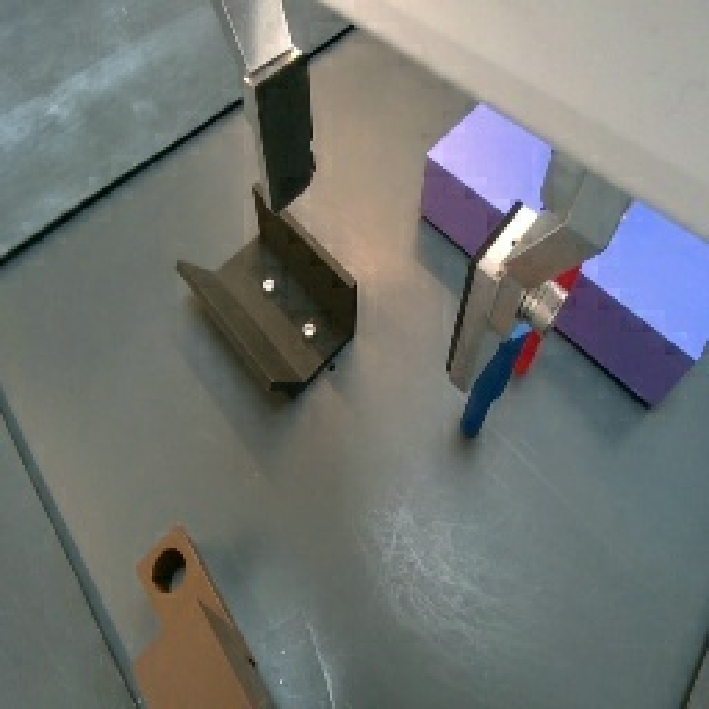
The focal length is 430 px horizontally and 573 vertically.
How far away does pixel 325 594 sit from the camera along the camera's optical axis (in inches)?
10.89

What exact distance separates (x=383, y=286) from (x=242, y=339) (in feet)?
0.436

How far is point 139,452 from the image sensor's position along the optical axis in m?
0.318

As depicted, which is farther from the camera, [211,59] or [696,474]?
[211,59]

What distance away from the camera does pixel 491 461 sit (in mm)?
314

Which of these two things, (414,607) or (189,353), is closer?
(414,607)

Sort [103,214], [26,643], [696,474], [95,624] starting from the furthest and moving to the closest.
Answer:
1. [103,214]
2. [696,474]
3. [95,624]
4. [26,643]

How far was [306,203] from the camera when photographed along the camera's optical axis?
42.7 cm

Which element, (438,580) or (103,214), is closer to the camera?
(438,580)

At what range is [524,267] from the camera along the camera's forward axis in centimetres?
10.5

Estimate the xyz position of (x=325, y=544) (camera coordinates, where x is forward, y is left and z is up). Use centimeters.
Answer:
(29.0, 1.4, -9.6)

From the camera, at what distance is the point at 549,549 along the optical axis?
0.940ft

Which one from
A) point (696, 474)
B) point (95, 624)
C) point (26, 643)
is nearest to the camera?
point (26, 643)

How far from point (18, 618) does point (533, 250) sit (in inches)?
11.68

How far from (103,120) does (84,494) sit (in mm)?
285

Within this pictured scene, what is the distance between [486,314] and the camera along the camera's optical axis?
0.119 meters

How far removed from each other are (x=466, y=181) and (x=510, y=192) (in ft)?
0.119

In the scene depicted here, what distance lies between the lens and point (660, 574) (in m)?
0.279

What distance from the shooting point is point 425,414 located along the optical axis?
330mm

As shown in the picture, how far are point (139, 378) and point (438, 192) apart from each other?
28.0 cm

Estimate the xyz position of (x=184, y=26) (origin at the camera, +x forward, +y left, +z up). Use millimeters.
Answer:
(460, 175, 265)

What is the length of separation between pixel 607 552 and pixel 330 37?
0.515 meters

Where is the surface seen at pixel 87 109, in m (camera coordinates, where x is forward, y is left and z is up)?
(0.420, 0.255, 0.181)
